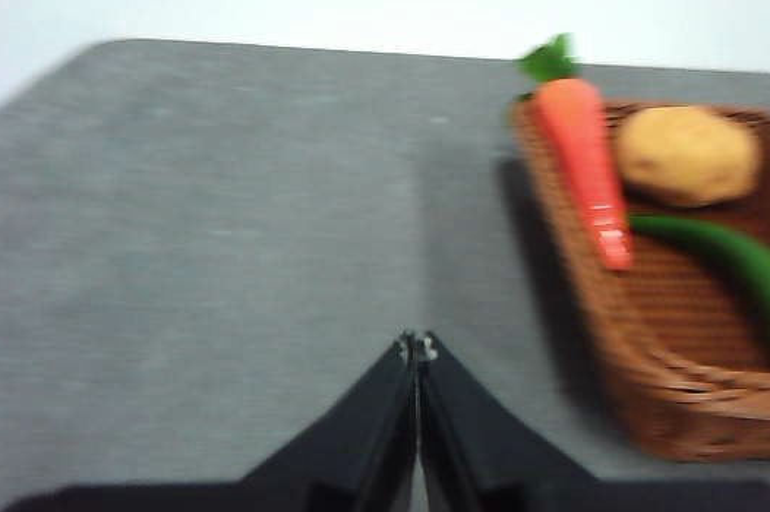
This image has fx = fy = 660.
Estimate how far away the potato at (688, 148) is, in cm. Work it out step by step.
Actual size: about 6.7 cm
Opposite edges: (688, 106), (688, 206)
Size in the image = 206 - 106 = 100 px
Distance from the camera = focal length * actual size / size in the image = 660 * 6.7 / 100 = 44.2 cm
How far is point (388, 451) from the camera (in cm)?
9.3
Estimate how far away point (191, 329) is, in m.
0.323
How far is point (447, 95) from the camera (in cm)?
65.2
